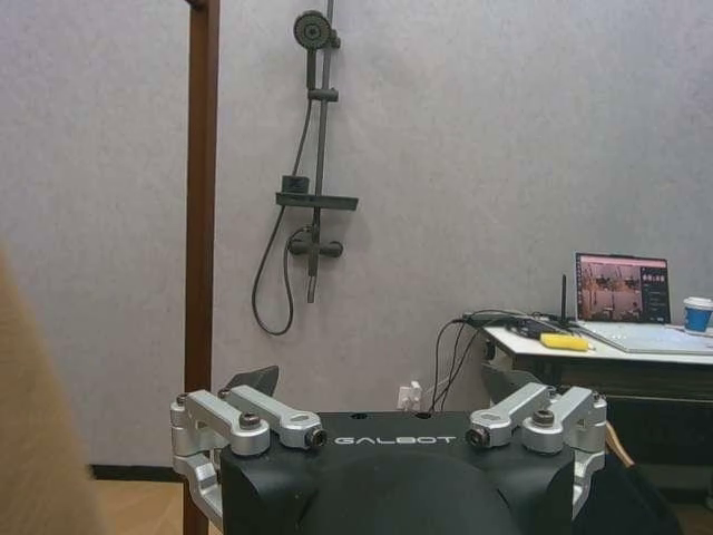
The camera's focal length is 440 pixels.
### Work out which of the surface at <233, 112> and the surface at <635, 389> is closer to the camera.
surface at <635, 389>

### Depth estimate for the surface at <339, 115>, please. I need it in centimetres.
155

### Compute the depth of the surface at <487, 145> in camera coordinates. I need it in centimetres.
158

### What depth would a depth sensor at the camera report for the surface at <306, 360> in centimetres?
165

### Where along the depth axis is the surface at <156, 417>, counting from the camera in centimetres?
165

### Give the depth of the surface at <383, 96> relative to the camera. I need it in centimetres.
155

